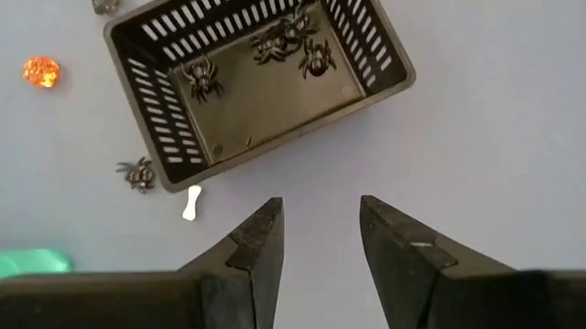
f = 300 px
Looking down the gripper's axis, the fingertips are behind the spider located at (137,174) by 11.2 cm.
For the fingertips to be even with the orange trinket located at (41,70), the arm must advance 14.6 cm.
Viewed through the wrist-mounted camera, the black tray located at (261,82) is displaced vertically from the gripper's boresight by 3.4 cm up.
The separation between the fingertips and the white bone located at (190,203) measures 14.0 cm.
In this image, the orange trinket located at (41,70) sits on the gripper's left.
To bring the tool in line with the black tray located at (261,82), nudge it left.
